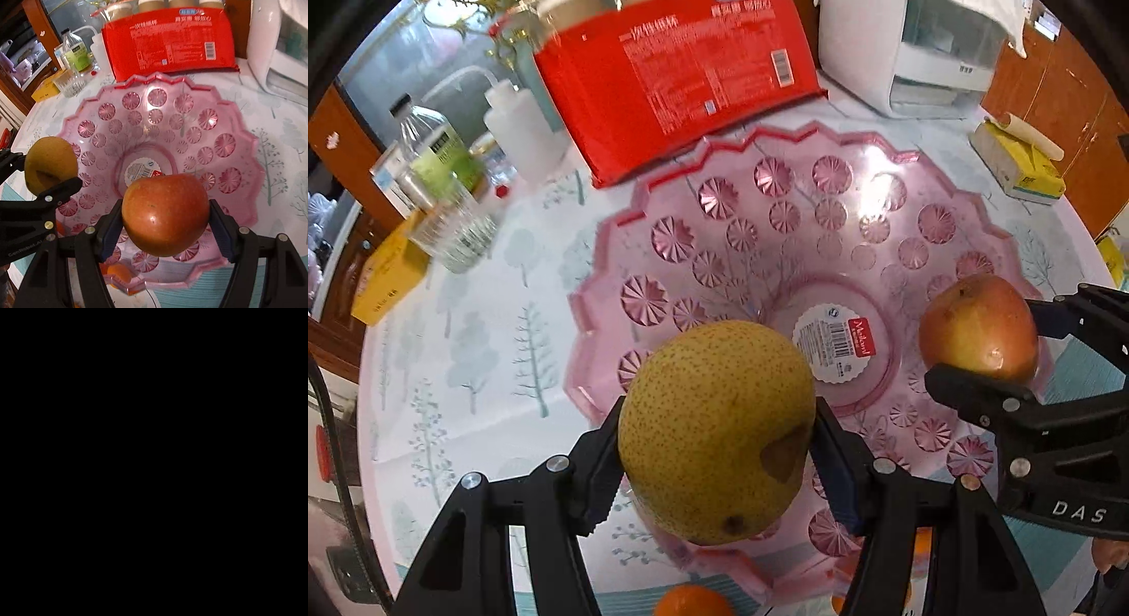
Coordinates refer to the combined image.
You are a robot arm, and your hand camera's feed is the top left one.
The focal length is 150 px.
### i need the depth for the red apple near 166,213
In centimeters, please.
Approximately 7.9 centimeters.

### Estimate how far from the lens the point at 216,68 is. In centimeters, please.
Somewhere near 29.0 centimeters.

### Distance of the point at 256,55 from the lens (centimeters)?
Maybe 20.2 centimeters.

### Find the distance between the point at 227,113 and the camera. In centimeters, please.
Close to 15.5 centimeters.

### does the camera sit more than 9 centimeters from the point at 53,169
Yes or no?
yes

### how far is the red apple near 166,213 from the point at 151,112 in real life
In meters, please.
About 0.175 meters apart.

